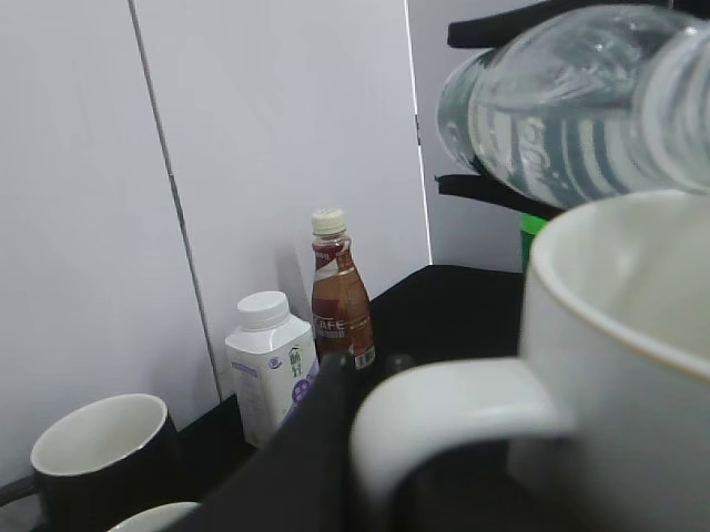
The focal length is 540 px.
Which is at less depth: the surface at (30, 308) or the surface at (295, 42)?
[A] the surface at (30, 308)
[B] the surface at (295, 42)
[A]
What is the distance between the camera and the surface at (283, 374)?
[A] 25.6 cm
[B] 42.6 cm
[B]
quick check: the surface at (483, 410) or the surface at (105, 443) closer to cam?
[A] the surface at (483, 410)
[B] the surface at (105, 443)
[A]
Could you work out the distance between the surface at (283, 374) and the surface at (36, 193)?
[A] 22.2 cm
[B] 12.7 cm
[A]
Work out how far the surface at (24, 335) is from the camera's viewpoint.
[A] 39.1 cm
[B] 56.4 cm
[A]
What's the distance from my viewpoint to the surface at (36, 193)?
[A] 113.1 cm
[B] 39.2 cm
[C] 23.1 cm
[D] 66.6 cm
[B]
